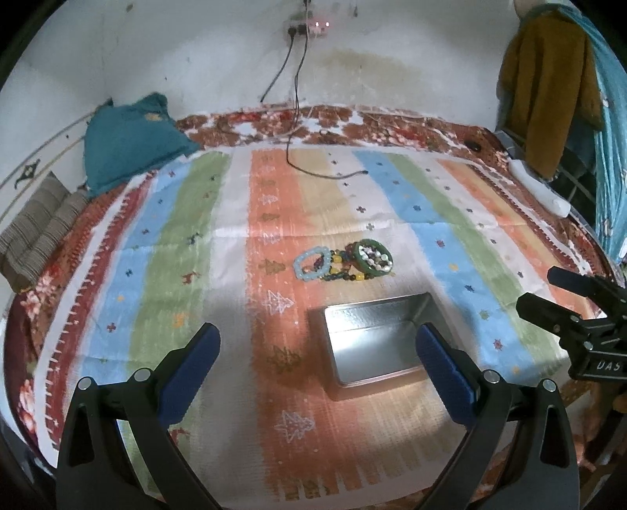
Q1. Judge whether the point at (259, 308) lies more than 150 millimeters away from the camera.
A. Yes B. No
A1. A.

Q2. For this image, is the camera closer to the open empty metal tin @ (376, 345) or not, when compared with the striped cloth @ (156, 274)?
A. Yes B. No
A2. A.

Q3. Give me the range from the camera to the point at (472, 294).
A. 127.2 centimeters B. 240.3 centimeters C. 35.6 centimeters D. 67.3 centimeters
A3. C.

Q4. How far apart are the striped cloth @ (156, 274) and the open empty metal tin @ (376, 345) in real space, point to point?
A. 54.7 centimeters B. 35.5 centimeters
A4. B.

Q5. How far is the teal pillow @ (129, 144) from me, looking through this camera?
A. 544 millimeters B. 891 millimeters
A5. A.

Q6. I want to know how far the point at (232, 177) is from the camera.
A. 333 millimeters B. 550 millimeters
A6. B.

